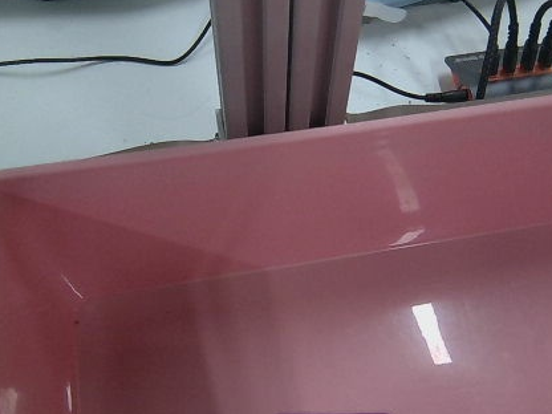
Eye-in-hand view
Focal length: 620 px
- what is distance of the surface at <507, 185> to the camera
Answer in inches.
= 11
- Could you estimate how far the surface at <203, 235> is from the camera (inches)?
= 11
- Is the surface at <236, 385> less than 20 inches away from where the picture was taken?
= Yes
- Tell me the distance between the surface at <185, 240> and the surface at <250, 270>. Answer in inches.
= 2
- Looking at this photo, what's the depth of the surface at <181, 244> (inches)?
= 11
